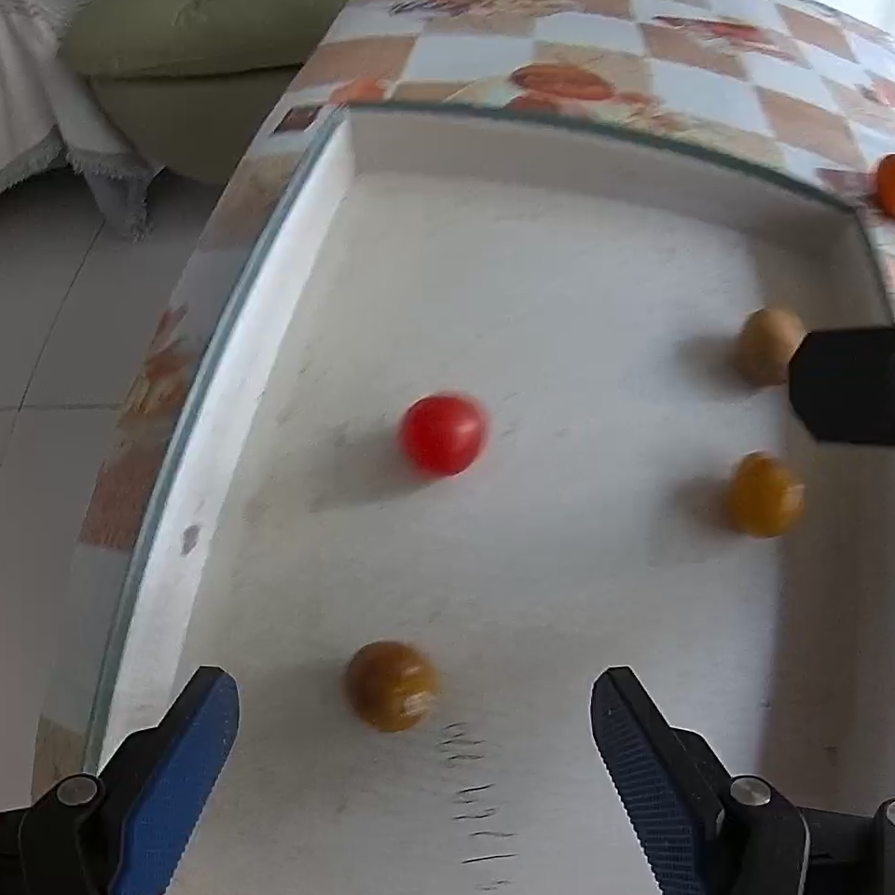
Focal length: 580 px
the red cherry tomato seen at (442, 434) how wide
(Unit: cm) 2 centimeters
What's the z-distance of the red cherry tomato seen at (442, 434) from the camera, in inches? 6 inches
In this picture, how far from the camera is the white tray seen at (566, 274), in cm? 18 centimeters
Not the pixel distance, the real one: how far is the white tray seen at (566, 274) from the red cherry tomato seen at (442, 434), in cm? 8 centimeters
